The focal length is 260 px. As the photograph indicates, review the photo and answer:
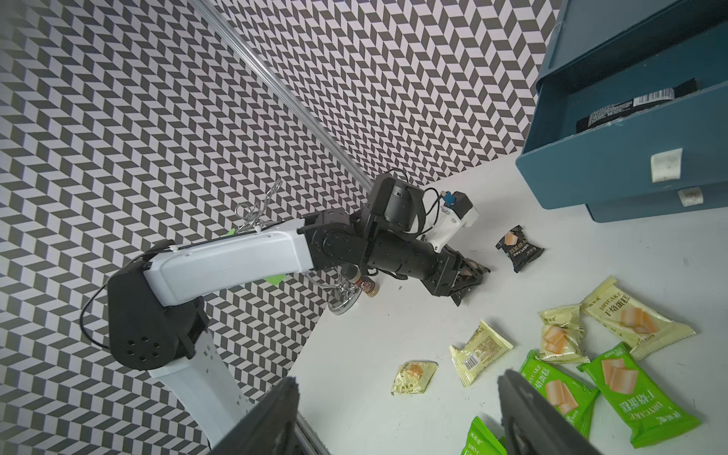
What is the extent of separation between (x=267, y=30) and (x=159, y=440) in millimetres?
978

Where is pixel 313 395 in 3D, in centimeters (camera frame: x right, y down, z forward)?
(-13.8, 32.4, 55.3)

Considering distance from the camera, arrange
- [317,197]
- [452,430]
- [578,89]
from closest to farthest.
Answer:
[578,89] → [452,430] → [317,197]

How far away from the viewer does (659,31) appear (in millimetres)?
214

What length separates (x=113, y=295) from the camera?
29.2cm

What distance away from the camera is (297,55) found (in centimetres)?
67.7

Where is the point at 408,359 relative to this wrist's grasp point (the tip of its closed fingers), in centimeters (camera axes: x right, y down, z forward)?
(5.0, 14.8, 34.6)

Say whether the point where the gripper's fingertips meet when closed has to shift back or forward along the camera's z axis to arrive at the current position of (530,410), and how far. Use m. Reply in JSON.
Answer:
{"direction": "back", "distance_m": 0.024}

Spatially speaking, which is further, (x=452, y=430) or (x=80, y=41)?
(x=80, y=41)

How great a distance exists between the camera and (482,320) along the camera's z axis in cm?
37.5

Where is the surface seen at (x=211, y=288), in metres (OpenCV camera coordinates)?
(-0.211, 0.063, 0.323)

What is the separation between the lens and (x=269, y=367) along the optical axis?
745 millimetres

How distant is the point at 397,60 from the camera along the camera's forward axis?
0.570 meters

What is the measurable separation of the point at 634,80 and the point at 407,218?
259mm

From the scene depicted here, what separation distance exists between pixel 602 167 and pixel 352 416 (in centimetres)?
48.1

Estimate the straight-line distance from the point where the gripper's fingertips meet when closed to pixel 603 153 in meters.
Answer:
0.219

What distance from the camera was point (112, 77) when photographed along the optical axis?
1.937 feet

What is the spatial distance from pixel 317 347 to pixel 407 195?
1.593 feet

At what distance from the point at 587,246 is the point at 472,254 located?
172 mm

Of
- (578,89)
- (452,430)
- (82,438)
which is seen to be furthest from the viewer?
(82,438)

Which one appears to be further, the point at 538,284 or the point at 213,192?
the point at 213,192

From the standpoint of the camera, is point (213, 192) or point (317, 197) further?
point (317, 197)

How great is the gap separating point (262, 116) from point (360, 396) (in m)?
0.760

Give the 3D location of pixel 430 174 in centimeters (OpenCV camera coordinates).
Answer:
(16.7, -17.7, 79.2)

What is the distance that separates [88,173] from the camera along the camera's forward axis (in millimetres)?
560

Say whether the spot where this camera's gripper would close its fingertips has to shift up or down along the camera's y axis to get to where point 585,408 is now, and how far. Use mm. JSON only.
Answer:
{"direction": "down", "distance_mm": 106}

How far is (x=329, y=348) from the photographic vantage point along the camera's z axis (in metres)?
0.617
